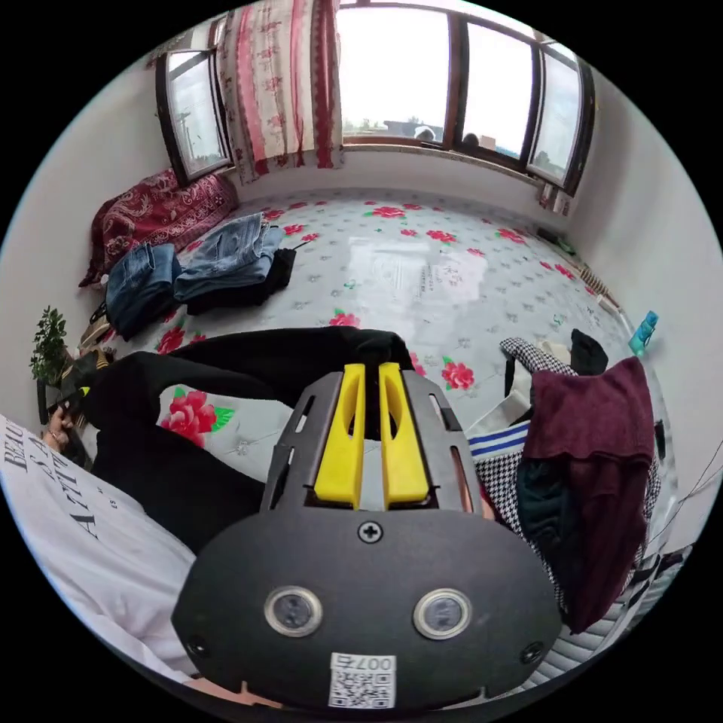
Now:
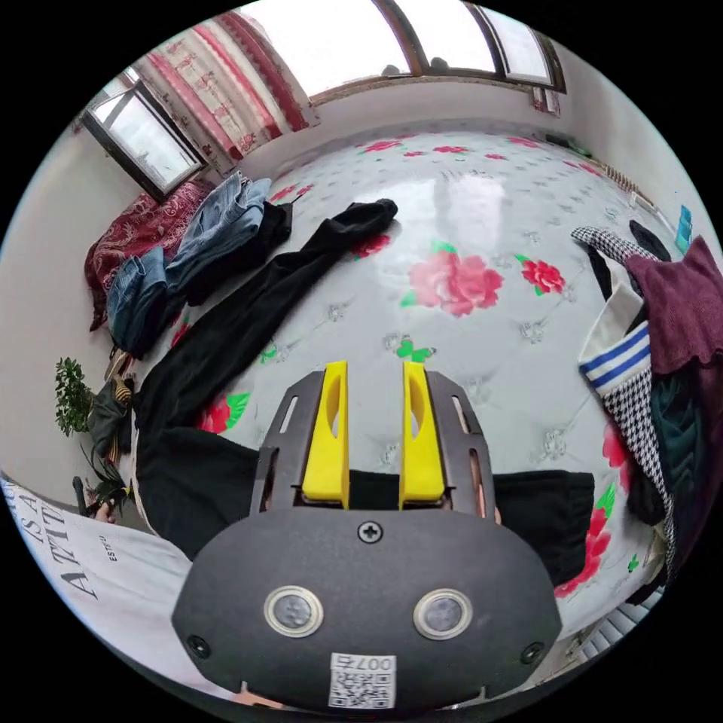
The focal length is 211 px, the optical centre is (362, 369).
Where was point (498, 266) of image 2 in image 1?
[426, 364]
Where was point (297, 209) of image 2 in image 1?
[298, 259]
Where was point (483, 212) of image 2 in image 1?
[435, 314]
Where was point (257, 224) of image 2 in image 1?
[265, 274]
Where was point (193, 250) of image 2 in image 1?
[206, 272]
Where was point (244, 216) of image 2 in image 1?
[256, 263]
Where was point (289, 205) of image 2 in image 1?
[293, 252]
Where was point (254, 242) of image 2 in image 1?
[259, 286]
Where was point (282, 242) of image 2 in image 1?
[279, 291]
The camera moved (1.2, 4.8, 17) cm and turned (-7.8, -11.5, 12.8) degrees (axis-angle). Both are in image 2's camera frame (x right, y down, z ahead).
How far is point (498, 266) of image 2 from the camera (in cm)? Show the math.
Match in image 1: (426, 364)
Lens distortion: too large to triangulate
Estimated depth ≈ 28.8 cm
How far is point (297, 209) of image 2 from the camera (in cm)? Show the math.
Match in image 1: (298, 259)
Lens distortion: too large to triangulate
Estimated depth ≈ 59.8 cm
